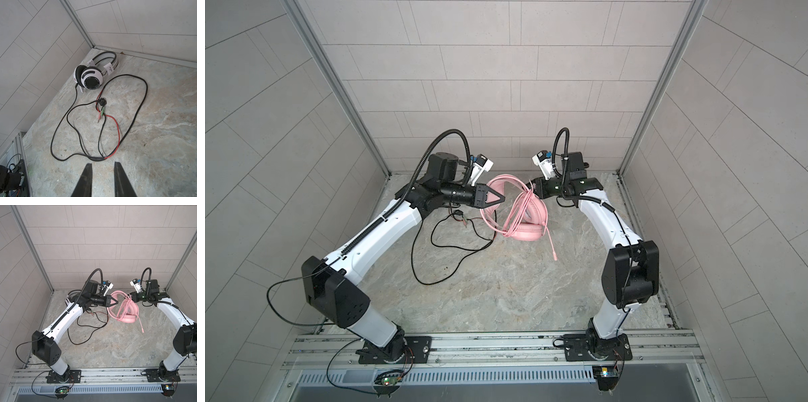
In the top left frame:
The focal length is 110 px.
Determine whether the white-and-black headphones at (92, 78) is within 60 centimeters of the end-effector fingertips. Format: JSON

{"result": true}

